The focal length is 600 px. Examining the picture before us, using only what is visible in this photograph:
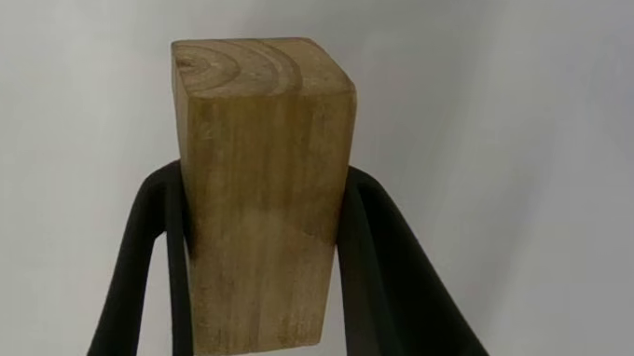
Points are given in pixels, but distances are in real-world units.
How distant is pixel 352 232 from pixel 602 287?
5.88 inches

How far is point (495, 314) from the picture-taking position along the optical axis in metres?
0.223

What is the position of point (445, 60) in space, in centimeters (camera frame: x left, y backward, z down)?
(-3.6, -18.6, -3.4)

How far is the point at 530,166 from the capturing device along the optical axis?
201mm

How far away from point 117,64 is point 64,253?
0.240 ft

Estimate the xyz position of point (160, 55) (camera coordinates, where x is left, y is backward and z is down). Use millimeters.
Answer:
(48, -180, -37)

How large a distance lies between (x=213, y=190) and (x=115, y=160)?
0.334ft

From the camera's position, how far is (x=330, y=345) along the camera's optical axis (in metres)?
0.225

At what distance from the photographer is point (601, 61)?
7.44 inches

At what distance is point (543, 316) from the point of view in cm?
22.4

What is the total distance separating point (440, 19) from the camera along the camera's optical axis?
7.13 inches

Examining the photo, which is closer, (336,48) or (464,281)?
(336,48)

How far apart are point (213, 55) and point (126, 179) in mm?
98

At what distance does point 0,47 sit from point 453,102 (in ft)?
0.458

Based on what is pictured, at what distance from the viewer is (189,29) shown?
0.177 metres

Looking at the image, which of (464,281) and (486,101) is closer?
(486,101)

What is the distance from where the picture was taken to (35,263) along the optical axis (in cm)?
20.5

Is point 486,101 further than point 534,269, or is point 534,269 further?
point 534,269

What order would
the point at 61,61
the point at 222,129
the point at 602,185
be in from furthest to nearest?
the point at 602,185 > the point at 61,61 > the point at 222,129

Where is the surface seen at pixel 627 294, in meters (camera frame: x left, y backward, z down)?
(-0.104, -0.221, 0.040)

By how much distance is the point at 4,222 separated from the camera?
0.198 metres

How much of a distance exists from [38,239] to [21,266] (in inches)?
0.57

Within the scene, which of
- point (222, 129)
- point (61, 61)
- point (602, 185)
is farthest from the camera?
point (602, 185)
